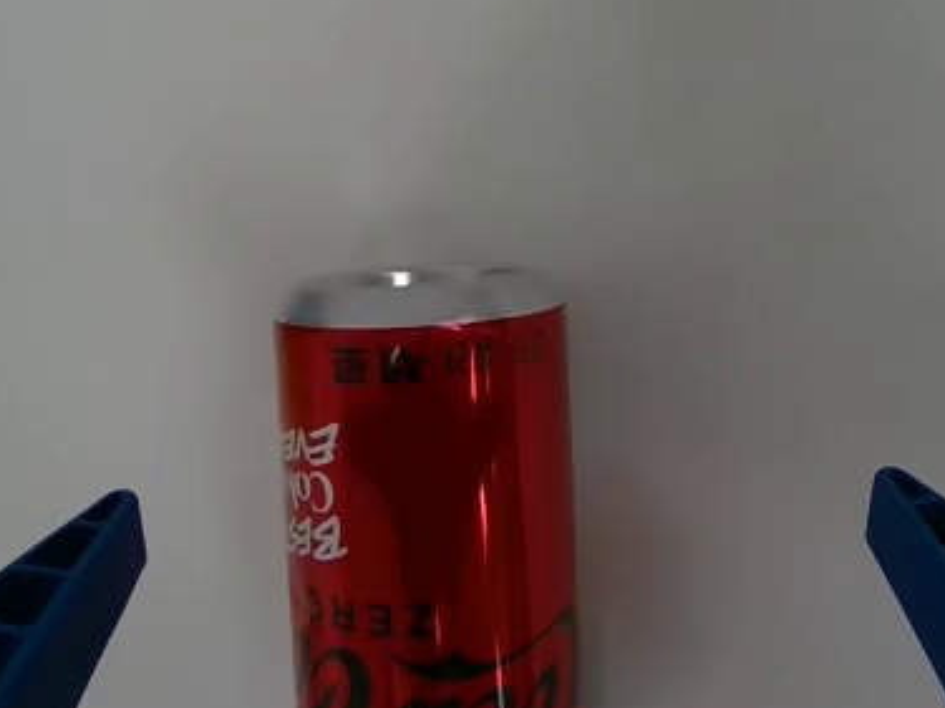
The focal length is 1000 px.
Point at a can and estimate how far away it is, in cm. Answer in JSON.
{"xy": [437, 600], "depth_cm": 15.8}
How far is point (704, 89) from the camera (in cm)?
18.6
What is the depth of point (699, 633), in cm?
19.1
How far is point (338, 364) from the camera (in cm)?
15.8
